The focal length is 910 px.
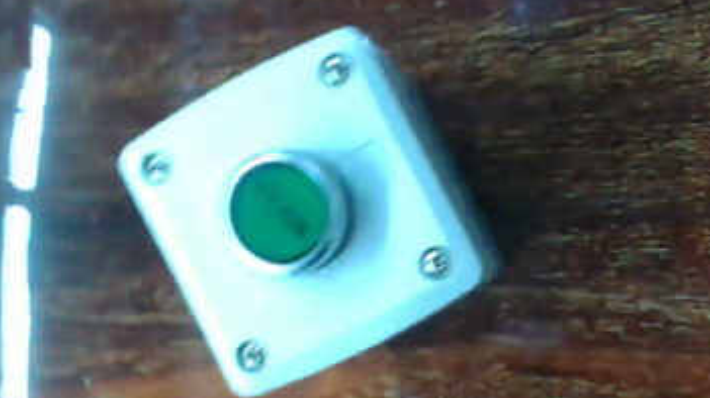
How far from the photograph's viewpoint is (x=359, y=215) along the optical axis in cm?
21.8

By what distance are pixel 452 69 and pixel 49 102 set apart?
13.6 centimetres

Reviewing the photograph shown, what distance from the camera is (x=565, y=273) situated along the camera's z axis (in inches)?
10.97

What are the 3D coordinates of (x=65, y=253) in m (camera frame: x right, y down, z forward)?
(-0.096, 0.019, 0.317)

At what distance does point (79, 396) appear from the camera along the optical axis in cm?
31.4

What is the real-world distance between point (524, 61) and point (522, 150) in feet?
0.09

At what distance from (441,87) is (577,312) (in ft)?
0.27

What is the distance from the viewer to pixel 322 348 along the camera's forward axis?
0.722ft

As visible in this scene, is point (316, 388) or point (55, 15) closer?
point (316, 388)

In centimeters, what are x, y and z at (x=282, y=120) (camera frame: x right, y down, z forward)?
(-1.7, -1.9, 22.3)

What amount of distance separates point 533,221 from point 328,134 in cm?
9.0

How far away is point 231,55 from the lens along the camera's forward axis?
306 mm

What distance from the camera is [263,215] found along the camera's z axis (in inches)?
8.37

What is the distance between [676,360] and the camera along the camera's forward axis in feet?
0.89

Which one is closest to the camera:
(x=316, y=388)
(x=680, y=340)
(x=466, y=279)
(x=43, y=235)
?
(x=466, y=279)

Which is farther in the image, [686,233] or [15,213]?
[15,213]

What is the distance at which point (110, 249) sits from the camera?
0.31m

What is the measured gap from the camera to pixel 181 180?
0.23 meters

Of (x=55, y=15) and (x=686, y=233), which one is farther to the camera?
(x=55, y=15)

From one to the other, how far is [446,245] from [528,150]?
8.0 centimetres

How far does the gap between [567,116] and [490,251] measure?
0.05 meters

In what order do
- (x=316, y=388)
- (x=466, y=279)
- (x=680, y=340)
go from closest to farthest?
(x=466, y=279)
(x=680, y=340)
(x=316, y=388)

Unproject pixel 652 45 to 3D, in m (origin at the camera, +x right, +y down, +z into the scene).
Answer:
(0.090, -0.047, 0.274)
